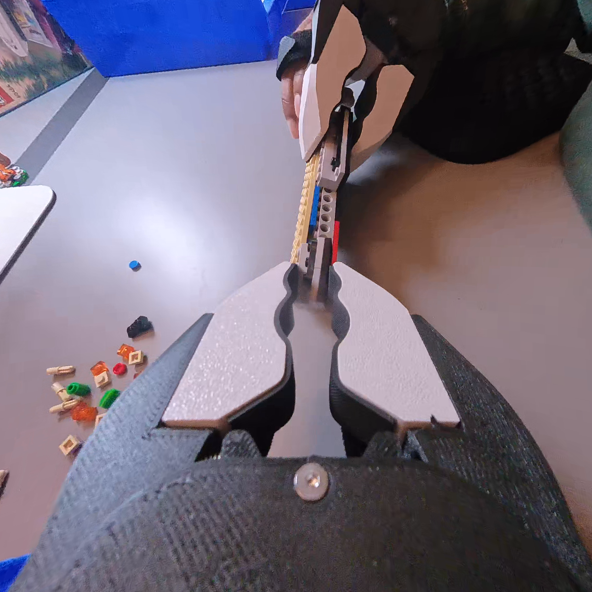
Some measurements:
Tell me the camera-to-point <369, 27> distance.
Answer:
18.7 cm
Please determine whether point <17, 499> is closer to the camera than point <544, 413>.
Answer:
No
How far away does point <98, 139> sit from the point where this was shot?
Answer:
36.3 cm
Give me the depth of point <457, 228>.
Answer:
20.9 cm
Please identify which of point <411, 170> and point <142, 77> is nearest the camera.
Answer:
Point <411, 170>
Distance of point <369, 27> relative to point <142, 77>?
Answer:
39.6 cm
